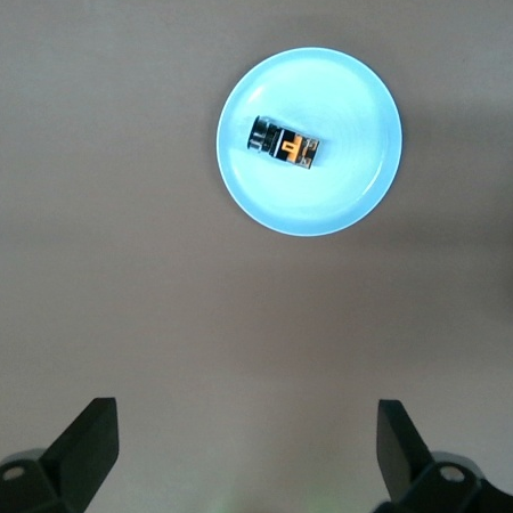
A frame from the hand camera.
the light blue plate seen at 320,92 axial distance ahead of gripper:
29.3 centimetres
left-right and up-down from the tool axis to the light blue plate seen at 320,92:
right: 5.5 centimetres / up: 20.0 centimetres
